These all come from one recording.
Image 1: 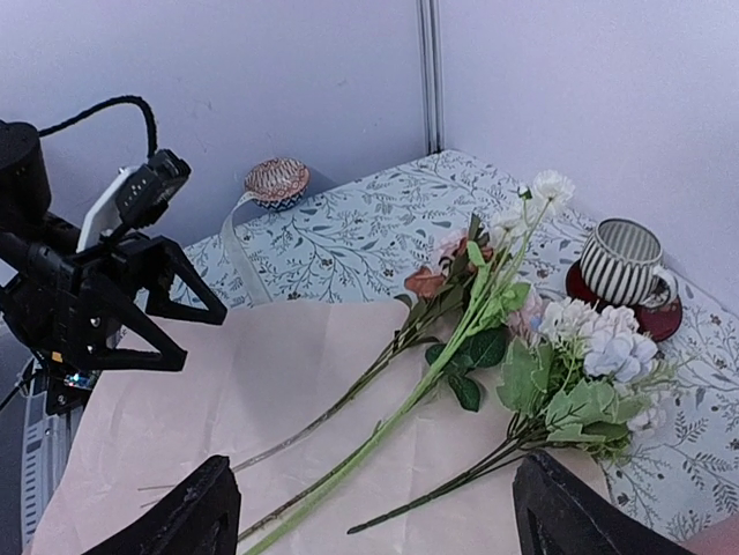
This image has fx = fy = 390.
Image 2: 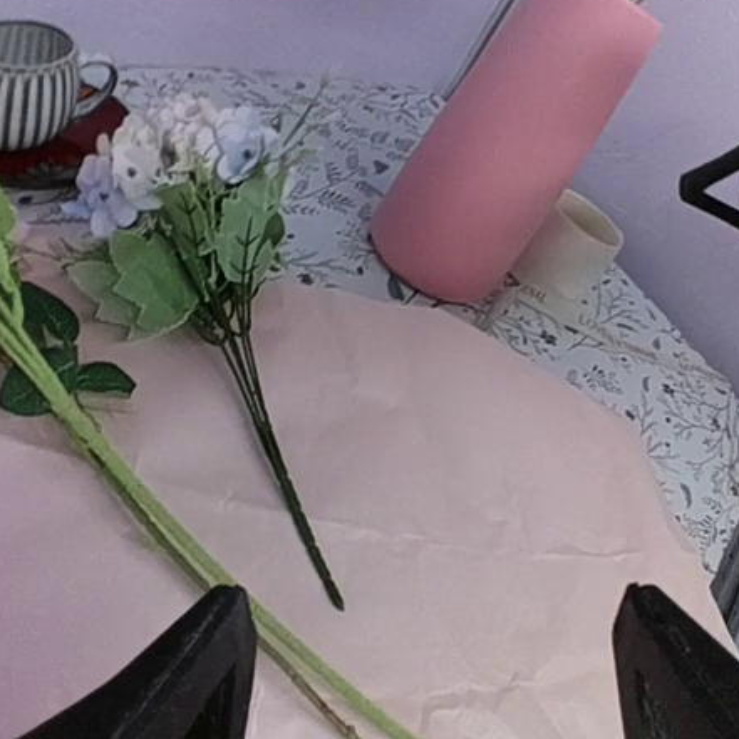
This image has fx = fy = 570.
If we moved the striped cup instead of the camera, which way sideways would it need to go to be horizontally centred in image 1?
left
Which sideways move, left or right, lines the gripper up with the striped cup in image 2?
left
